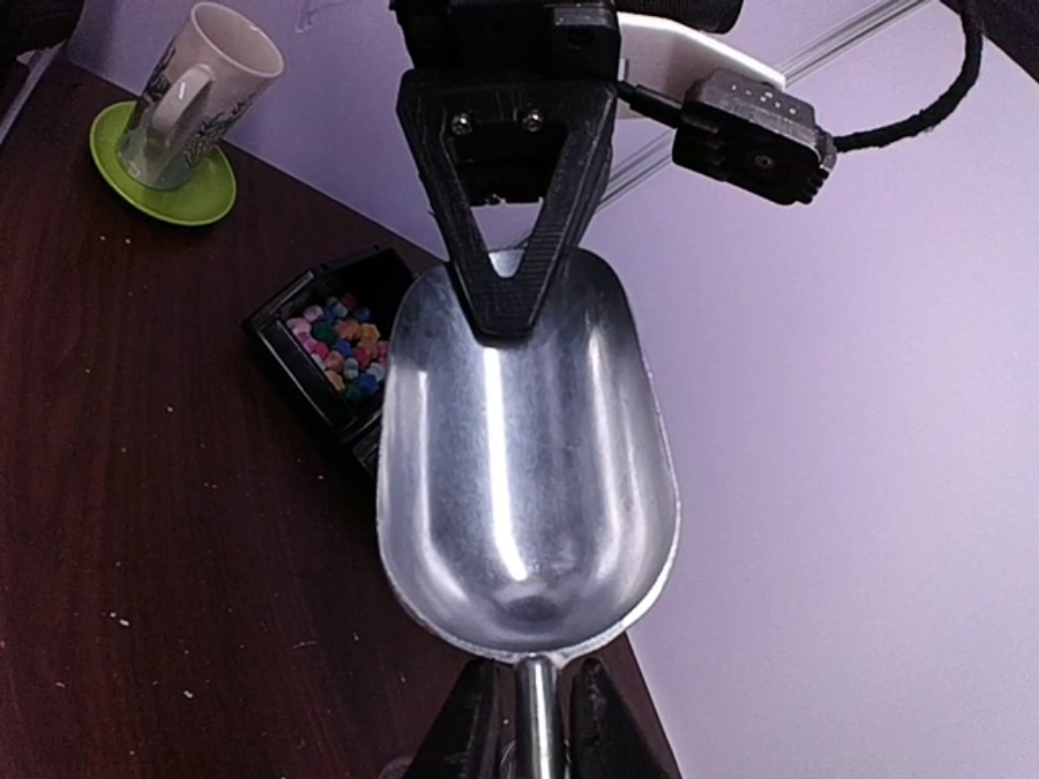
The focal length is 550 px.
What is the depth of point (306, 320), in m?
0.439
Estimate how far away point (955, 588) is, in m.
0.473
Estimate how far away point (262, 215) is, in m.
0.479
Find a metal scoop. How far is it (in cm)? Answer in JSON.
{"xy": [528, 494], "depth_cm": 12.9}
